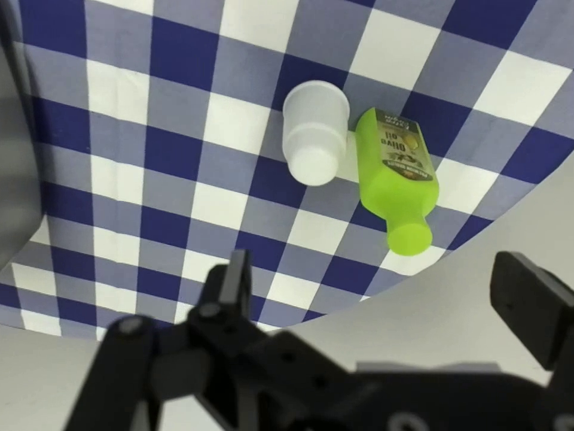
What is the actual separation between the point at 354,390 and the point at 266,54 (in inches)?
9.67

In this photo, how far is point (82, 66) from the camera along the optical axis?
0.998 feet

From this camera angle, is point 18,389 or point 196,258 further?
point 18,389

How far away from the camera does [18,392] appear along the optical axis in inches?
22.60

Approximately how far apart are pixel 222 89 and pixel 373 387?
258 millimetres

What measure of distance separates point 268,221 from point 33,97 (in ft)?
0.659

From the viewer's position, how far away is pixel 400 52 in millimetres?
274

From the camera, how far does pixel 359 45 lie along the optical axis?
274mm

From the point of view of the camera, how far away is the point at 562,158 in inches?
12.05

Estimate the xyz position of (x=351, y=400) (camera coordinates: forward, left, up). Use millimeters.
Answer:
(78, -11, -33)

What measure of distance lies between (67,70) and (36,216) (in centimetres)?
12.7

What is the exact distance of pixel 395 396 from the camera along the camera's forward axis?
0.080 metres

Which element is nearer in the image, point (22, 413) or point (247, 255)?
point (247, 255)

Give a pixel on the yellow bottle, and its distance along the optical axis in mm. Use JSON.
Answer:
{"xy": [397, 180], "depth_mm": 221}

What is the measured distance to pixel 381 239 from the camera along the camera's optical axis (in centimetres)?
37.2

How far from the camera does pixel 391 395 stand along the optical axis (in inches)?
3.15

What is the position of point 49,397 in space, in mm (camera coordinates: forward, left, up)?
(573, 310, -238)

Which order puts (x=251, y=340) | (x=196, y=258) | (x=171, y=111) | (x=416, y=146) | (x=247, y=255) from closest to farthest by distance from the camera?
1. (x=251, y=340)
2. (x=247, y=255)
3. (x=416, y=146)
4. (x=171, y=111)
5. (x=196, y=258)
